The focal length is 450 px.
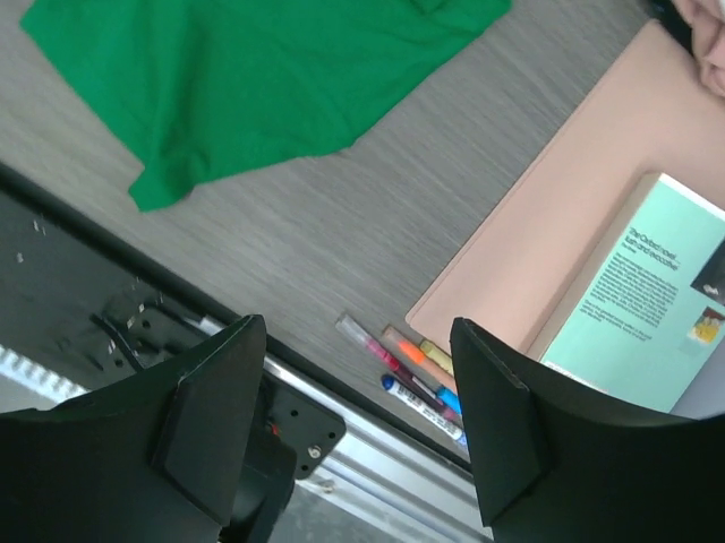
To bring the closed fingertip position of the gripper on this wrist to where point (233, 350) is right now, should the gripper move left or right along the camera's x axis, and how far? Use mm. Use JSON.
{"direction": "left", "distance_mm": 30}

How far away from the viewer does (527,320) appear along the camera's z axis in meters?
0.383

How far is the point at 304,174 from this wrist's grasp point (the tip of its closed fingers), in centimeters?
21.1

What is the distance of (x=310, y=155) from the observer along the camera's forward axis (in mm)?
329

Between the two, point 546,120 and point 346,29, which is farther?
point 546,120

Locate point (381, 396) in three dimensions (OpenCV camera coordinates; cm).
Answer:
(1.5, 11.1, 39.2)

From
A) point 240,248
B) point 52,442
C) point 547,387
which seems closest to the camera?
point 52,442

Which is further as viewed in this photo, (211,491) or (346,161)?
(346,161)

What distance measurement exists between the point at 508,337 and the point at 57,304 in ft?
1.196

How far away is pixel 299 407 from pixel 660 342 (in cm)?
31.0

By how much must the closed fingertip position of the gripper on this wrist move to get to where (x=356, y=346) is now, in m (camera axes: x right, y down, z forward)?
(-0.004, 0.046, 0.228)

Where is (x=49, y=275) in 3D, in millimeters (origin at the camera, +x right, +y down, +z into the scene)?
(-236, 3, 329)

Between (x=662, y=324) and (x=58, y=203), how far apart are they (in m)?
0.480

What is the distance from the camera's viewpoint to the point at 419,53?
31.3cm

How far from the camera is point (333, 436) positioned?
39.5cm

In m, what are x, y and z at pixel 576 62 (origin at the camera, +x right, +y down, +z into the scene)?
(0.162, -0.160, 0.337)

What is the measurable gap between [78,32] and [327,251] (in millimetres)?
222

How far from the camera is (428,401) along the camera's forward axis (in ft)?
1.287

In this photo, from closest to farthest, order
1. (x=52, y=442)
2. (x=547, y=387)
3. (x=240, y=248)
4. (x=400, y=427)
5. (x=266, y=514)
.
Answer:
(x=52, y=442), (x=547, y=387), (x=266, y=514), (x=240, y=248), (x=400, y=427)

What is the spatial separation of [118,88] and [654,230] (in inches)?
16.14

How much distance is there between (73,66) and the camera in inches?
11.55

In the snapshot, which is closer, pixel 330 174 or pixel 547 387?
pixel 547 387

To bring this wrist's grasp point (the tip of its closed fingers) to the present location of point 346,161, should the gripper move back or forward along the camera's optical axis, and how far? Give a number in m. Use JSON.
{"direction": "forward", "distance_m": 0.187}

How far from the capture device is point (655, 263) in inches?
13.84

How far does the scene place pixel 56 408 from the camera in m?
0.071

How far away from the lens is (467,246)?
14.37 inches

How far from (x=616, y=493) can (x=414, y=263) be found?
0.310 metres
